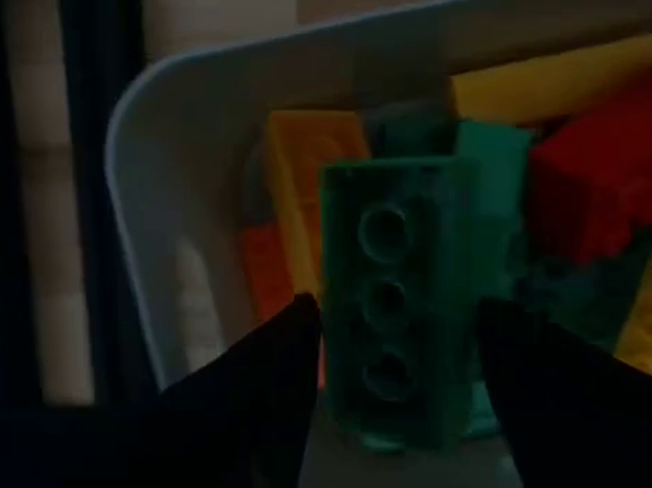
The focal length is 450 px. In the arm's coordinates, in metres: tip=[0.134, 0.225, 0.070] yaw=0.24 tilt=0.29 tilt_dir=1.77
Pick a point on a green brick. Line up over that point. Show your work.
Green brick: pixel (398, 203)
Where the gripper would land: (405, 320)
Error right in the image ~ -0.003 m
Error up in the image ~ 0.027 m
Image right, in the arm's axes = (cos(yaw), sin(yaw)) = (cos(0.24), sin(0.24)) = (0.971, 0.238)
Image up, in the arm's axes = (-sin(yaw), cos(yaw)) = (-0.238, 0.971)
Move = error right * image right + error up * image up = -0.003 * (0.971, 0.238) + 0.027 * (-0.238, 0.971) = (-0.009, 0.026) m
Goal = tip + move = (0.134, 0.225) + (-0.009, 0.026) = (0.125, 0.251) m
Distance to move = sqrt((-0.009)**2 + 0.026**2) = 0.028 m
Lined up already (within 0.02 m)? 0.028 >= 0.02, so no
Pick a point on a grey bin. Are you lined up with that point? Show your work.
Grey bin: pixel (380, 58)
Where the gripper would land: (405, 320)
Error right in the image ~ -0.005 m
Error up in the image ~ 0.067 m
Image right, in the arm's axes = (cos(yaw), sin(yaw)) = (cos(0.24), sin(0.24)) = (0.971, 0.238)
Image up, in the arm's axes = (-sin(yaw), cos(yaw)) = (-0.238, 0.971)
Move = error right * image right + error up * image up = -0.005 * (0.971, 0.238) + 0.067 * (-0.238, 0.971) = (-0.021, 0.064) m
Goal = tip + move = (0.134, 0.225) + (-0.021, 0.064) = (0.113, 0.289) m
Distance to move = sqrt((-0.021)**2 + 0.064**2) = 0.067 m
Lined up (within 0.02 m)? 0.067 >= 0.02, so no
